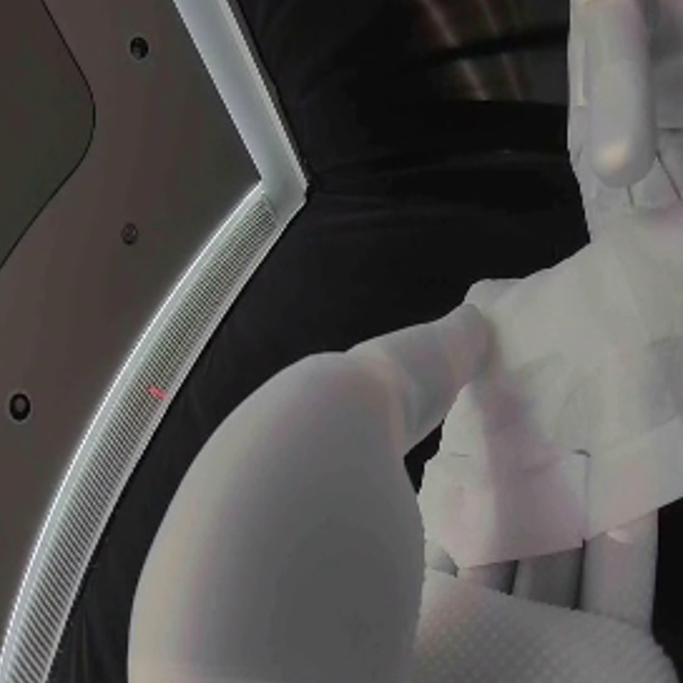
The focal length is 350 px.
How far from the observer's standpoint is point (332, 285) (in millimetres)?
1240

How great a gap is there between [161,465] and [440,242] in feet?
3.853

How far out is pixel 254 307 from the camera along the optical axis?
1.411 metres

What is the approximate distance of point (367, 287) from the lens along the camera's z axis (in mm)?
1137

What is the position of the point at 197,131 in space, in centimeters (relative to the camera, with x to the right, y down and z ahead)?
(-56.9, -66.5, 121.9)

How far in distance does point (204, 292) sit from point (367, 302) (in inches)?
28.90

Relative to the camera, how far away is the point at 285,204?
159.6 centimetres

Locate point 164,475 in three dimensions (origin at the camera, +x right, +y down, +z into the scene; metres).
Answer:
(-0.656, 0.367, 1.121)

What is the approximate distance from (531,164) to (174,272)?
4.418 ft

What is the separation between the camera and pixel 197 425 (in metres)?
1.187

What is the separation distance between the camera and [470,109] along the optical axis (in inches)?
41.25

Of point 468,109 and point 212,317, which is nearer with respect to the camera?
point 468,109

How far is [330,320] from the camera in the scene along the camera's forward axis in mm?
1141

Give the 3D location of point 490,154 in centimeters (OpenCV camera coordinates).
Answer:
(51.5, -55.6, 110.1)

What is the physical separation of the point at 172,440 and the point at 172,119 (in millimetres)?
963

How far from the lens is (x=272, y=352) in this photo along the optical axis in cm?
120.0

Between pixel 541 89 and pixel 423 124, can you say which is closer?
pixel 541 89

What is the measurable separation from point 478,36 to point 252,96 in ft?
2.997

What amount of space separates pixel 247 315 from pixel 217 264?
0.744 feet

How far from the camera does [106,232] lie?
3.457 feet
